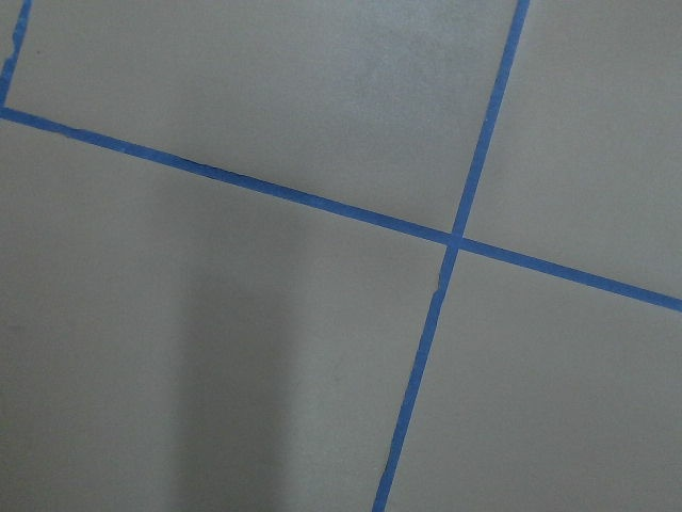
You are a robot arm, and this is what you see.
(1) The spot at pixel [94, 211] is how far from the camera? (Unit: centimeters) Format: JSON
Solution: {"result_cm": 41.4}
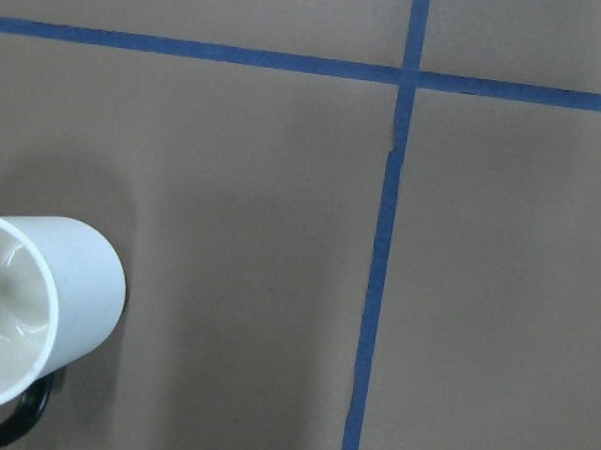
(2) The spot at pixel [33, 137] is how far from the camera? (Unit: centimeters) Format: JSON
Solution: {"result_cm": 37.1}
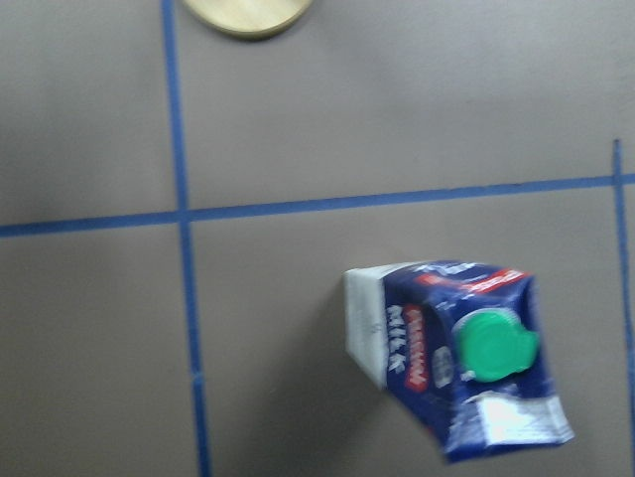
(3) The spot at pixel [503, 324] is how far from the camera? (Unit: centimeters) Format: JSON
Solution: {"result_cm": 21.2}
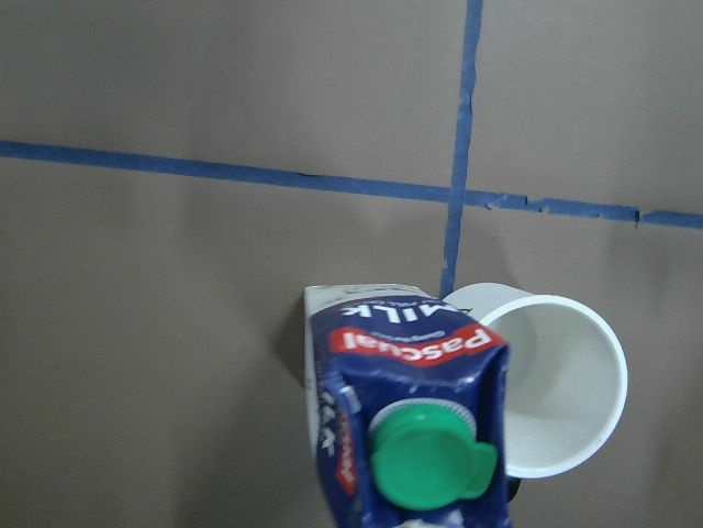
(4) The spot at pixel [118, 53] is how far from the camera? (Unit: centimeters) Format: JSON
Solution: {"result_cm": 30.3}
